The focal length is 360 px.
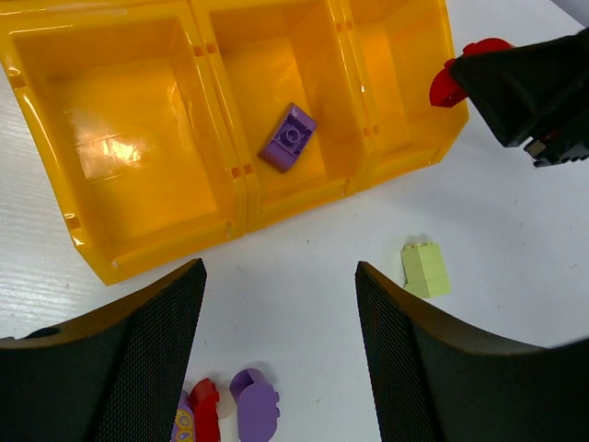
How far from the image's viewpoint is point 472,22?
45.2 centimetres

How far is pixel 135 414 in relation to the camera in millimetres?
85

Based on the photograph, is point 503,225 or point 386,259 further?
point 503,225

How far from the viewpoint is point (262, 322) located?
1.200 feet

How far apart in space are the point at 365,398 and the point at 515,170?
370mm

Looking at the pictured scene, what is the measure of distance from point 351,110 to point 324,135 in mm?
55

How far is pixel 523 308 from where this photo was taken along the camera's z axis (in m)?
0.528

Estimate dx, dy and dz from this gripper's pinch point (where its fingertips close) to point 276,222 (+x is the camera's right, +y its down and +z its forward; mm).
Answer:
(-10, -19, 185)

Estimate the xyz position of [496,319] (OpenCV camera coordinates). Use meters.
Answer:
(0.288, 0.136, 0.506)

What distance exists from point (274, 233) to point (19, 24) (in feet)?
0.805

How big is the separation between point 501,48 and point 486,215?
0.963 ft

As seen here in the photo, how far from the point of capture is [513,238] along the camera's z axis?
0.509 m

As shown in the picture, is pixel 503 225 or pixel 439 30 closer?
pixel 439 30

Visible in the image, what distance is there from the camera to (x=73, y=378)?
0.061 metres

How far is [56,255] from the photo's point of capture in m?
0.291

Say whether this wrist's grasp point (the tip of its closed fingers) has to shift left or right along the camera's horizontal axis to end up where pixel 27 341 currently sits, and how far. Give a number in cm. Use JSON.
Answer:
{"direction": "left", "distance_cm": 4.5}

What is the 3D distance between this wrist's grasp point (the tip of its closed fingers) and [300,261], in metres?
0.230

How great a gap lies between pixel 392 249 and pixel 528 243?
0.250 meters

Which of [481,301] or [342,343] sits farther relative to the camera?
[481,301]

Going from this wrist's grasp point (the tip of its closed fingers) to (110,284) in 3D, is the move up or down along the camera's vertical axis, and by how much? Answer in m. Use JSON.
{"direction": "down", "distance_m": 0.030}

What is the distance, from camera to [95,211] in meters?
0.284

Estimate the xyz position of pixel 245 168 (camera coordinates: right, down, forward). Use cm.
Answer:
(-3.6, -4.1, 26.9)

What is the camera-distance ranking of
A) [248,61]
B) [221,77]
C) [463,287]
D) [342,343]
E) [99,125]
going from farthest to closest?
[463,287] → [342,343] → [248,61] → [99,125] → [221,77]

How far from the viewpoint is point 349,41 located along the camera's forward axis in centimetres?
29.7

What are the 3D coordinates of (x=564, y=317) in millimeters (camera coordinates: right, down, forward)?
(435, 151, 571)

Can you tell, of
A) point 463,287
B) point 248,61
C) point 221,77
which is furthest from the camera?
point 463,287

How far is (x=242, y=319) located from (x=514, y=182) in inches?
16.56
